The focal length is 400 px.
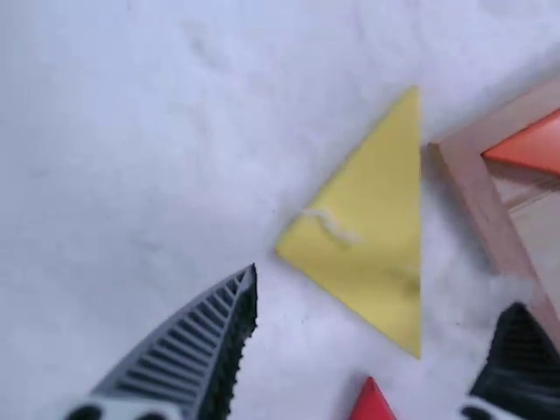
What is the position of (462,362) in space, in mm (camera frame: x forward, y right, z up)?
(147, 71, -58)

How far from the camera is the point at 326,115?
120 millimetres

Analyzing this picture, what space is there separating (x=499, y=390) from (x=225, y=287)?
0.070 m

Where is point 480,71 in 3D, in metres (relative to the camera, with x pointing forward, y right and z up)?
(0.113, 0.059, 0.038)

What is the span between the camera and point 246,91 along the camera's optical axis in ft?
0.390

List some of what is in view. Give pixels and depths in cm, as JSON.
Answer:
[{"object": "yellow triangle", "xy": [367, 237], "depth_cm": 12.6}]

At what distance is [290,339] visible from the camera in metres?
0.149

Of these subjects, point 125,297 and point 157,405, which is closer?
point 157,405

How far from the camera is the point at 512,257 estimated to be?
0.126 metres

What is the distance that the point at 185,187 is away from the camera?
13.1 centimetres

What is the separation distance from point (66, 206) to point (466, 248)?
13.4 centimetres

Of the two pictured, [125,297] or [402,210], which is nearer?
[402,210]

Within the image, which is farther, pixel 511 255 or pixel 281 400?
pixel 281 400

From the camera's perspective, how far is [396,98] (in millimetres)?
118

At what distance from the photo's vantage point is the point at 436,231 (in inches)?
5.10

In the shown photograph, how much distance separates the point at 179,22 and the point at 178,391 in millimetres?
96

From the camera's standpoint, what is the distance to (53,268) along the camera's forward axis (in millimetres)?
145

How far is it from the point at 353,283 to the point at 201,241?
0.053 m
